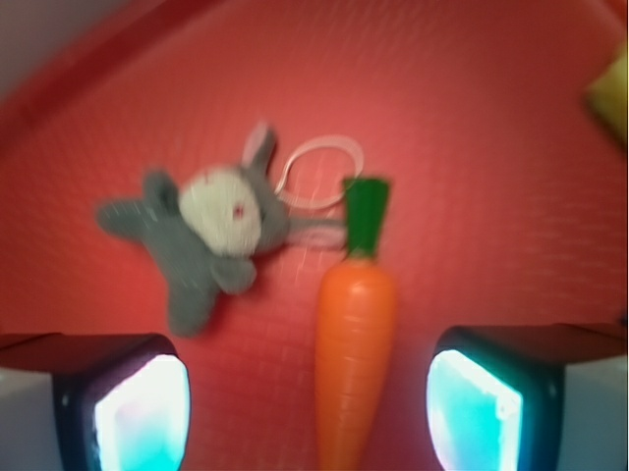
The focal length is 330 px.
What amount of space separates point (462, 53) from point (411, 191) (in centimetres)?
7.4

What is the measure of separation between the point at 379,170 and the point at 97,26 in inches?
6.28

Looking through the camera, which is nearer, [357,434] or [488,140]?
[357,434]

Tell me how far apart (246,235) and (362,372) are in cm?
6.4

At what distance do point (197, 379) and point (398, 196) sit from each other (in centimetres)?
11.7

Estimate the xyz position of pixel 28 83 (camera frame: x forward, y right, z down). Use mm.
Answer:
(153, -140, -81)

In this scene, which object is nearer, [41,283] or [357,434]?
[357,434]

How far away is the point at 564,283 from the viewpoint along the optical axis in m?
0.130

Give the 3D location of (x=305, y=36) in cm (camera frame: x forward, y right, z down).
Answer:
(15.5, 0.3, -10.0)

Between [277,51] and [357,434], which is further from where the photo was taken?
[277,51]

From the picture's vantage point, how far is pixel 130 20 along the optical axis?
0.500 feet

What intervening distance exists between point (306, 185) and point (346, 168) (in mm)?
20

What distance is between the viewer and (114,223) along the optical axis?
12.2 cm

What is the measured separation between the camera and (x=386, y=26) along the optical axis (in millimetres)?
152

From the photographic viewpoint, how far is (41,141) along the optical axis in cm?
15.9

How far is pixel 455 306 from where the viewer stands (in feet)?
0.434

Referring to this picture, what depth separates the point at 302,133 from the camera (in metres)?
0.148

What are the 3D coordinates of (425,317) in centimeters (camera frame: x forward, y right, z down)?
(13.3, 5.2, 3.2)

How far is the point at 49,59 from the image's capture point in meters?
0.153

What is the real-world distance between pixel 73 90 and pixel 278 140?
0.113m

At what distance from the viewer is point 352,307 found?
0.377ft
